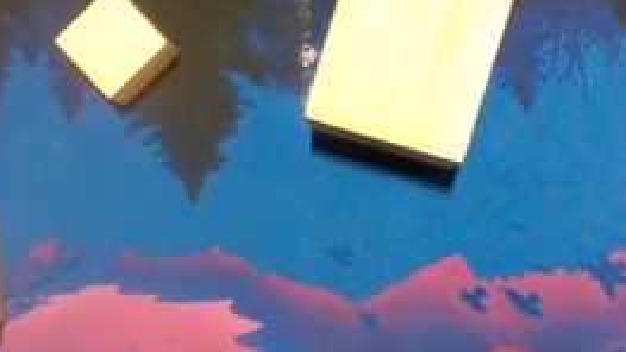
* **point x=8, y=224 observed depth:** 427mm
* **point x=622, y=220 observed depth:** 422mm
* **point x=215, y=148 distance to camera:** 427mm
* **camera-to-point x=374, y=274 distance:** 423mm
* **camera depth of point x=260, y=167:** 426mm
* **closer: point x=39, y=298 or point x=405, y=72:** point x=405, y=72
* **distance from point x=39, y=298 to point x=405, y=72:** 173mm
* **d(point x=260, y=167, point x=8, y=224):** 102mm
